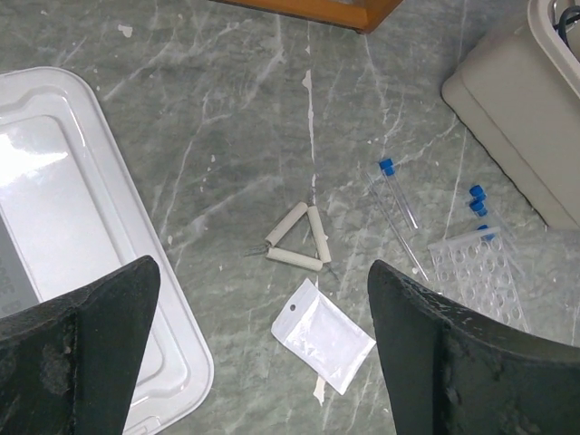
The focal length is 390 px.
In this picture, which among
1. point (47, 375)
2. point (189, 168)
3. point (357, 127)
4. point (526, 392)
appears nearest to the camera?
point (526, 392)

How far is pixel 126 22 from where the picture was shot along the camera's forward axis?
1.120ft

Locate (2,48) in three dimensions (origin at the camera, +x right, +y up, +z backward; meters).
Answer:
(-0.226, 0.133, -0.298)

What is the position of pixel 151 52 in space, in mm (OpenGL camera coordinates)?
(-124, 148, -346)

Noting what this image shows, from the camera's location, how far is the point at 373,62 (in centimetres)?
44.9

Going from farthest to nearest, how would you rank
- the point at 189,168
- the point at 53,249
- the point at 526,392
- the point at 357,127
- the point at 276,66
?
the point at 357,127
the point at 276,66
the point at 189,168
the point at 53,249
the point at 526,392

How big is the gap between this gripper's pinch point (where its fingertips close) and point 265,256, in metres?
0.21

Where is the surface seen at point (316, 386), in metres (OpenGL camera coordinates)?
(0.024, -0.153, -0.352)

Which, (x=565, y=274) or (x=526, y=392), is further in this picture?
(x=565, y=274)

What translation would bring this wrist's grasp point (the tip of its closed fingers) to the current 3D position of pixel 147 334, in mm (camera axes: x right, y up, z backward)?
(-40, -23, 13)

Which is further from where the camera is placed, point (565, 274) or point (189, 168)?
point (565, 274)

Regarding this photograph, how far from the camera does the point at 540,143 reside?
1.409 feet

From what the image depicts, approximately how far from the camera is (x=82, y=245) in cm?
28.4

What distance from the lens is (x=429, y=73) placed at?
0.48 m

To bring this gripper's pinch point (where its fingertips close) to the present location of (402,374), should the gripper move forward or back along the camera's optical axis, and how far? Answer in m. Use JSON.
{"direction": "back", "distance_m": 0.042}

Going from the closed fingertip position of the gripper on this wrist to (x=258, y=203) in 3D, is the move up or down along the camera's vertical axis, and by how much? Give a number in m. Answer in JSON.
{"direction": "up", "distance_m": 0.031}

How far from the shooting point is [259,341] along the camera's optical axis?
0.34 metres

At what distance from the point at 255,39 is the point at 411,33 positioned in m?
0.21

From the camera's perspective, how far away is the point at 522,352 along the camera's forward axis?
2.60 inches

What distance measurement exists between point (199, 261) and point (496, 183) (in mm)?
379

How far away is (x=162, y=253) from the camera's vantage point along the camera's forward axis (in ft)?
1.02

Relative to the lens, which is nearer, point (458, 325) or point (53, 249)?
point (458, 325)

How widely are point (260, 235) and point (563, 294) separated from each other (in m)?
0.41

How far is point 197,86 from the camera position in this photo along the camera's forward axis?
1.174ft

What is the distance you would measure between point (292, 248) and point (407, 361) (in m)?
0.27

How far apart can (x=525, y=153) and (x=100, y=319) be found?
486mm

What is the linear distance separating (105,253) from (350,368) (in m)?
0.24
